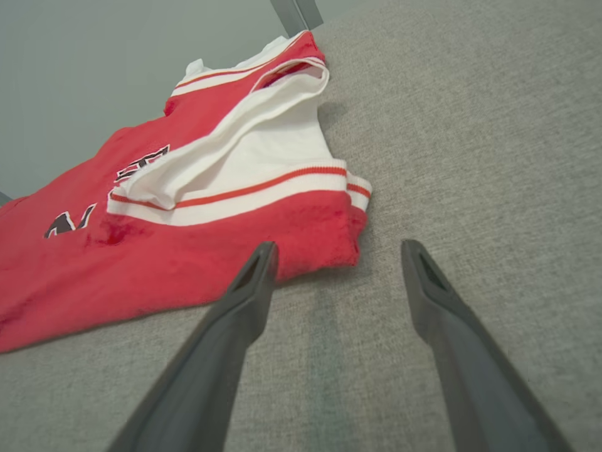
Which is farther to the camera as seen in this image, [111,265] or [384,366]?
[111,265]

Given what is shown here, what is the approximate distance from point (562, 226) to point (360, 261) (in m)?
0.070

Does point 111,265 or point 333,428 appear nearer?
point 333,428

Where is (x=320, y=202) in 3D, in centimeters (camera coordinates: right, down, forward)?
(0.8, -1.0, 12.5)

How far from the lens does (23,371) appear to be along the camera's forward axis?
0.199 meters

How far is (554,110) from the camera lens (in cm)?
11.5

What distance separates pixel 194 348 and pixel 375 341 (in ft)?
0.203

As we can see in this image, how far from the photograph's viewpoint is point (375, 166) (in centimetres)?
14.4

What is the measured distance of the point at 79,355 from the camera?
0.180m

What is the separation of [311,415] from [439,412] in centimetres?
4.1

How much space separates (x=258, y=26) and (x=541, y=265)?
0.634 meters

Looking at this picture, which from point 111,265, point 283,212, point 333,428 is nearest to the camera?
point 333,428

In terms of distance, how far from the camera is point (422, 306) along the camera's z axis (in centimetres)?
8.1

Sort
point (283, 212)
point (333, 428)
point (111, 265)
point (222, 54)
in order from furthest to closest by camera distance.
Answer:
point (222, 54) > point (111, 265) > point (283, 212) > point (333, 428)

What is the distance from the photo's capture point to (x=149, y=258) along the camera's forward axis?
0.570 feet

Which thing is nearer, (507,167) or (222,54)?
(507,167)

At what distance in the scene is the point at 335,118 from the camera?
0.178m

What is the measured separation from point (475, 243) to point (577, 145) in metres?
0.054

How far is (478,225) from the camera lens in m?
0.107

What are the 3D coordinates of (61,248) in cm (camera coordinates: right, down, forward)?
(-17.3, 1.7, 23.3)

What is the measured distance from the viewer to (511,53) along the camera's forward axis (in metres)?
0.142

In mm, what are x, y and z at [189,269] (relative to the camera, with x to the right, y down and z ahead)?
(-56, 22, 159)

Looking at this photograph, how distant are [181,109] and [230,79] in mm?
52
